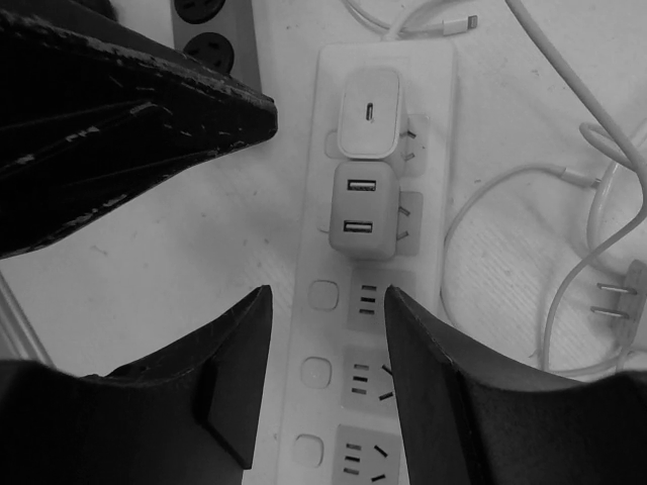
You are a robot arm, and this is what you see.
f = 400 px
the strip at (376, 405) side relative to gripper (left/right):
Right
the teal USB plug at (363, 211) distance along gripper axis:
3.8 centimetres
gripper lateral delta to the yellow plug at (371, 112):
Right: 1.9 centimetres
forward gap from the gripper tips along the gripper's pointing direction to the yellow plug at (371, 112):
7.5 centimetres
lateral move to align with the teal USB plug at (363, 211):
Right: 1.5 centimetres
